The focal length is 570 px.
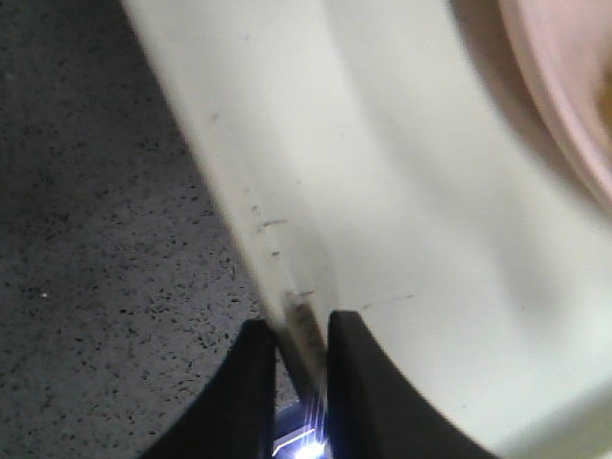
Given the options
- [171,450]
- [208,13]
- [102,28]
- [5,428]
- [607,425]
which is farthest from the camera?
[102,28]

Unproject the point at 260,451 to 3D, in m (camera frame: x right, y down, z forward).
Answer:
(-0.006, 0.029, 0.076)

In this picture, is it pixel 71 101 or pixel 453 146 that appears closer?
pixel 453 146

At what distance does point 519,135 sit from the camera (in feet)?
0.45

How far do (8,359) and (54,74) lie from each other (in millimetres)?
134

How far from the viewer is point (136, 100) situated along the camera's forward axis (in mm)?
278

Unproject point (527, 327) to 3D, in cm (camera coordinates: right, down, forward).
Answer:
(5.5, 2.4, 14.5)

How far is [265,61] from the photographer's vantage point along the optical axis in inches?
5.02

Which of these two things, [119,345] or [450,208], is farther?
[119,345]

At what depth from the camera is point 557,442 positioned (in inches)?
5.69

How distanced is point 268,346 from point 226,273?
179mm

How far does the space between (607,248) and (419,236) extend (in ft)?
0.16

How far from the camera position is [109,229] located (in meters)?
0.27

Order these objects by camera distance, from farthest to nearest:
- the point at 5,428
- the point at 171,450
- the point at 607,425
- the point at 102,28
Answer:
the point at 102,28 → the point at 5,428 → the point at 607,425 → the point at 171,450

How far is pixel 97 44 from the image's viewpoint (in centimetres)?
27.8

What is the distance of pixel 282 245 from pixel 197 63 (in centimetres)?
4.5

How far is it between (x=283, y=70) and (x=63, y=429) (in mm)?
207

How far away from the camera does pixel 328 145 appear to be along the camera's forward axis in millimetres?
132

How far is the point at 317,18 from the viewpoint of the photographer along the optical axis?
0.13 metres

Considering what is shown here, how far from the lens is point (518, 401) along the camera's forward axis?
0.477 feet

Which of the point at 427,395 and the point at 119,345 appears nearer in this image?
the point at 427,395

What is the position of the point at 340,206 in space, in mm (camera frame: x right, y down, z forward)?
(8, -5, 134)

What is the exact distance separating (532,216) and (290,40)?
2.86 inches
